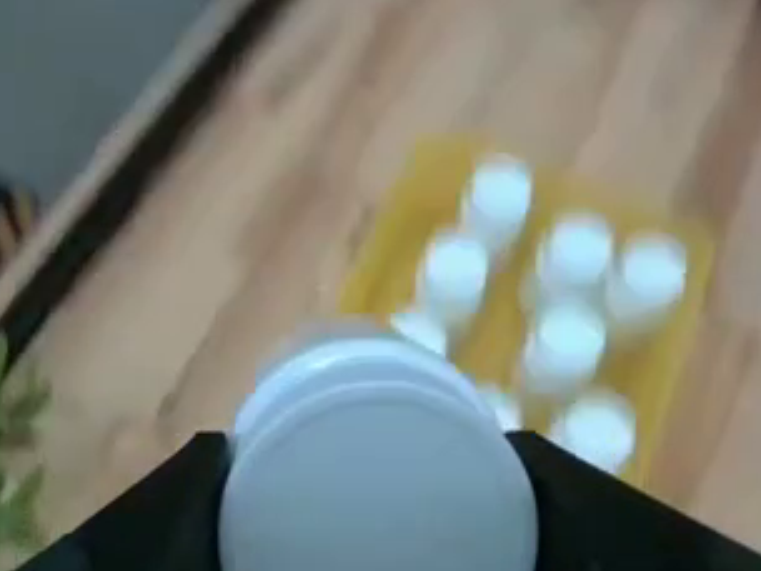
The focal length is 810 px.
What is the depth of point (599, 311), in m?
0.483
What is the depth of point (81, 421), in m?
0.495
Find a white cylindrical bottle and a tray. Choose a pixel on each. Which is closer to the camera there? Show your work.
White cylindrical bottle: pixel (592, 432), depth ~ 41.4 cm
Tray: pixel (642, 369), depth ~ 50.2 cm
Comparison: 41.4 < 50.2
Answer: white cylindrical bottle
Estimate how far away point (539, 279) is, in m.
0.485
